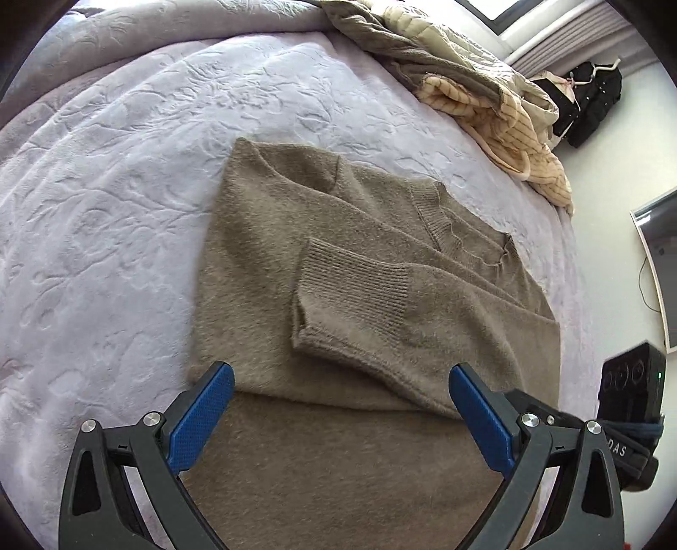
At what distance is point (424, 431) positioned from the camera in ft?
0.525

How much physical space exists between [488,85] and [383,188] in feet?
1.077

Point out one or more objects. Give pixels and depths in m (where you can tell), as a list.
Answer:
- lavender bedspread (106, 191)
- fuzzy taupe sweater (339, 262): 0.171 m

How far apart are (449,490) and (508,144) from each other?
1.900 feet

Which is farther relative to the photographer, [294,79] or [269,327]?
[294,79]

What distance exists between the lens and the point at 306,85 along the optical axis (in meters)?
0.226

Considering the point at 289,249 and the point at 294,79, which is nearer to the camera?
the point at 289,249

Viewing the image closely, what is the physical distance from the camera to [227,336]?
0.415 feet

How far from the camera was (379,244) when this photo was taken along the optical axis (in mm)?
194

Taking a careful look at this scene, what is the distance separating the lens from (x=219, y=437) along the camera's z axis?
0.354 feet

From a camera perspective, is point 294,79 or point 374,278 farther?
point 294,79

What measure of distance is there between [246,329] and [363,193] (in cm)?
14.3

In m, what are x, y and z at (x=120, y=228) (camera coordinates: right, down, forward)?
(-0.138, -0.038, 0.121)

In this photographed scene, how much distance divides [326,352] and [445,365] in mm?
99

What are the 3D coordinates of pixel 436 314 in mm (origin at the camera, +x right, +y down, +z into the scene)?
(75, 21, 189)

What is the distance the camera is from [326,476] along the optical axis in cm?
12.4

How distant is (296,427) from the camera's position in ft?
0.422

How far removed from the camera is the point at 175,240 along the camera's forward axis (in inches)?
5.45
